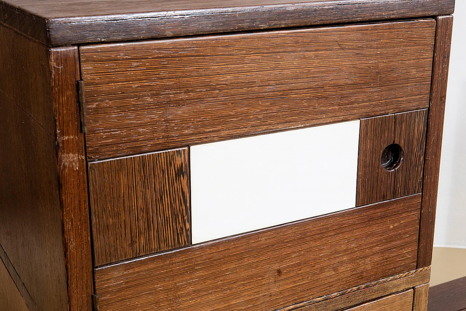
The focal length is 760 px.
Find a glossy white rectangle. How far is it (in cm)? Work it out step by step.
Location: (272, 179)
Opposite edges: (191, 201), (357, 154)
Size in the image = sqrt((357 - 191)^2 + (201 - 154)^2) = 173 px
True size: about 18.9 cm
Depth = focal length * true size / size in the image = 760 * 18.9 / 173 = 83.0 cm
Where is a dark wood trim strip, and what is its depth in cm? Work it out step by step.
Location: (434, 139)
Opposite edges: (422, 265), (445, 17)
Size in the image = sqrt((445 - 422)^2 + (265 - 17)^2) = 249 px
True size: about 30.3 cm
Depth = focal length * true size / size in the image = 760 * 30.3 / 249 = 92.5 cm
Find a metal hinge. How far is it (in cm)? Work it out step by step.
Location: (82, 105)
Opposite edges: (80, 80), (84, 132)
Size in the image = sqrt((84 - 80)^2 + (132 - 80)^2) = 52 px
True size: about 4.9 cm
Depth = focal length * true size / size in the image = 760 * 4.9 / 52 = 71.6 cm
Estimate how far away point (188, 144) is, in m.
0.768
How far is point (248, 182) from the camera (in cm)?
81.1
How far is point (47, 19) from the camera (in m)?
0.674
